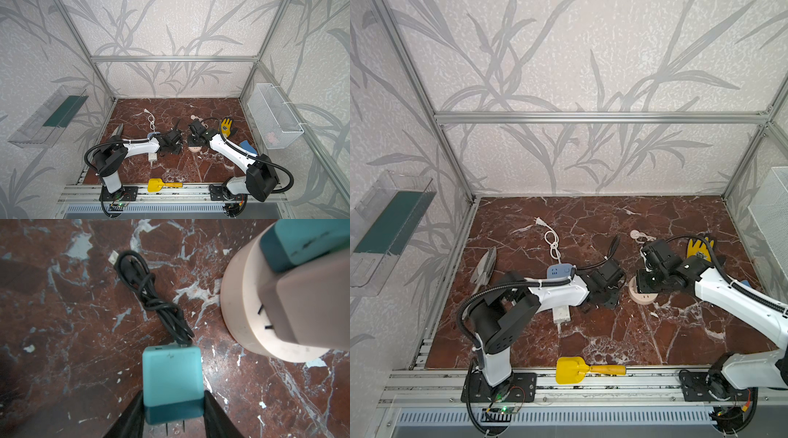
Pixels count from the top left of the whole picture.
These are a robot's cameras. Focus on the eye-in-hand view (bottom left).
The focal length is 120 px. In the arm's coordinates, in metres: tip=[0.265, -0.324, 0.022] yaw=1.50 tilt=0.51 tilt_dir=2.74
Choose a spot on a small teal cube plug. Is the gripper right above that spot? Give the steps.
Small teal cube plug: at (171, 374)
Going straight down, the gripper lands at: (174, 397)
Gap right in the image ≈ -0.005 m
Gap up in the image ≈ 0.023 m
Image right, in the arm's axes = (cos(yaw), sin(yaw)) = (cos(1.50), sin(1.50)) = (0.071, 0.997)
Image up, in the arm's axes = (-sin(yaw), cos(yaw)) = (-0.997, 0.071)
Move = gap right × image right + gap up × image up = -0.005 × (0.071, 0.997) + 0.023 × (-0.997, 0.071) = (-0.023, -0.003) m
Target = tip + move = (0.265, -0.324) + (-0.023, -0.003) = (0.242, -0.327) m
Length of the move = √((-0.023)² + (-0.003)²) = 0.023 m
Lined up (within 0.02 m)? 0.023 ≥ 0.02, so no
